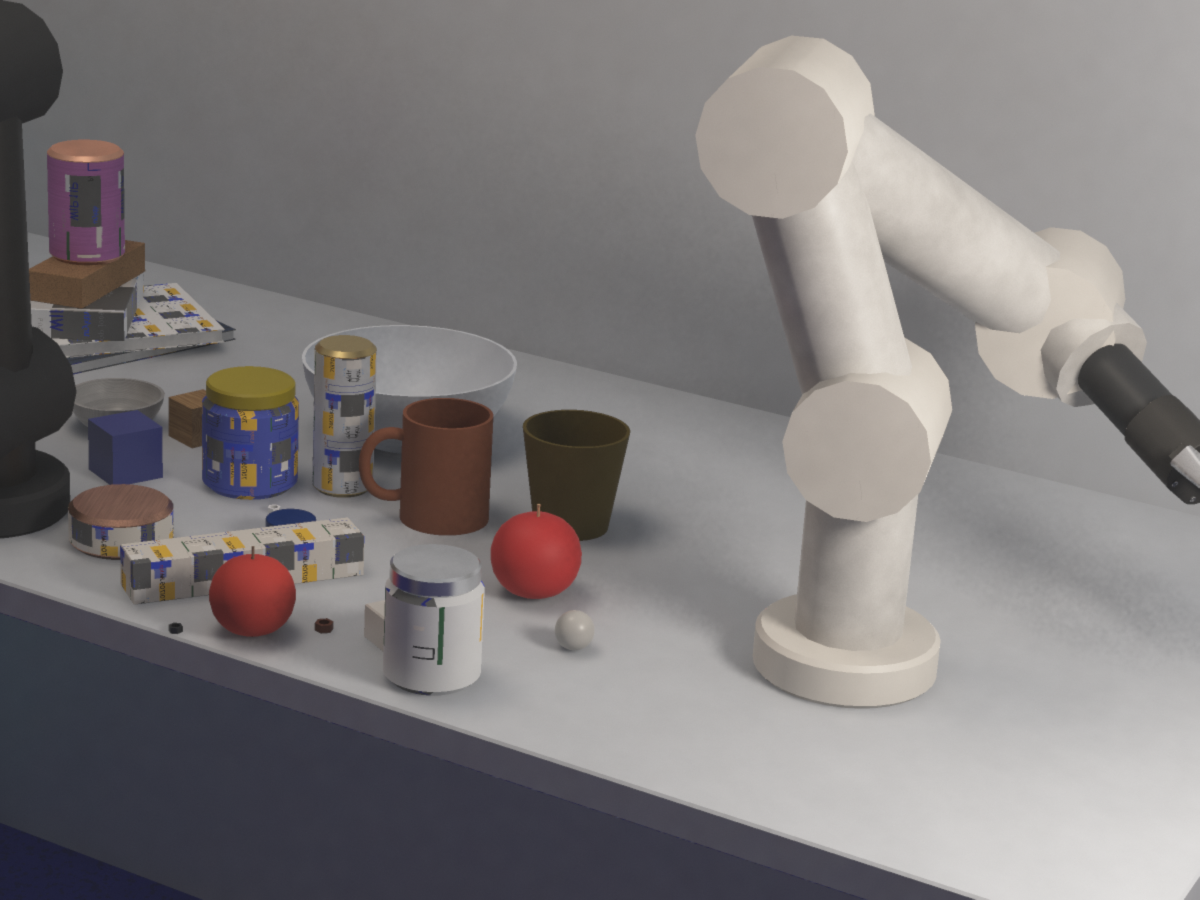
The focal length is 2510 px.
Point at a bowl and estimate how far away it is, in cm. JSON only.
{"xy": [116, 398], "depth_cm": 232.9}
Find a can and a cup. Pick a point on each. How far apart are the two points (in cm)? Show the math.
Can: at (118, 518), depth: about 202.0 cm
Cup: at (575, 466), depth: about 208.4 cm
Gap across the image: about 37.0 cm
Depth gap = 208.4 - 202.0 = 6.4 cm
Straight-line distance = sqrt(gap across the image^2 + depth gap^2) = sqrt(37.0^2 + 6.4^2) = 37.5 cm
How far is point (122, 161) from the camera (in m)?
2.462
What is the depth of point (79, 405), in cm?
225.9
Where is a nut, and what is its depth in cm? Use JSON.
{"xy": [324, 625], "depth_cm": 192.2}
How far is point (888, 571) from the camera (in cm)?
185.3
